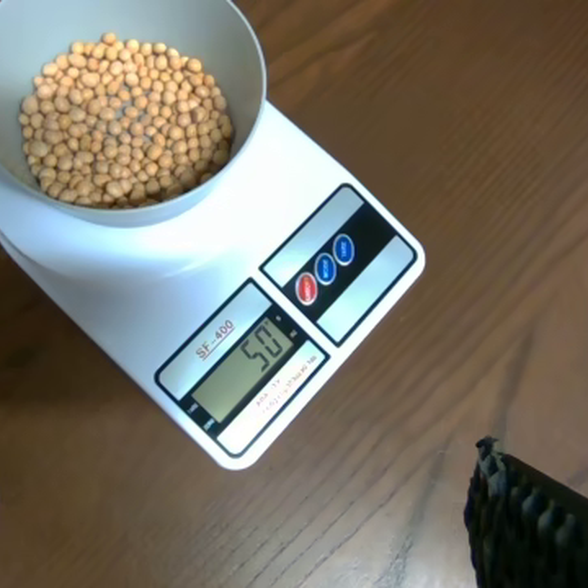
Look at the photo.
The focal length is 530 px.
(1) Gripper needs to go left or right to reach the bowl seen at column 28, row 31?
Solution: Left
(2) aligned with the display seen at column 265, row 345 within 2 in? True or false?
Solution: False
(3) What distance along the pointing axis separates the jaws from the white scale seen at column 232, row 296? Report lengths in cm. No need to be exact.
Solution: About 16 cm
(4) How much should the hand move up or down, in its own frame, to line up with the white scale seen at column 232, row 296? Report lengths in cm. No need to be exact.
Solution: 4 cm down
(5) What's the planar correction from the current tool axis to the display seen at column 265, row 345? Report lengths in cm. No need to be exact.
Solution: 1 cm right, 6 cm down
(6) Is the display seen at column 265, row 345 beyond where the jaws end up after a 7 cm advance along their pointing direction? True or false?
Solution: True
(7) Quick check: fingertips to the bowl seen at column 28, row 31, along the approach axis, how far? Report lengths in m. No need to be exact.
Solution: About 0.18 m
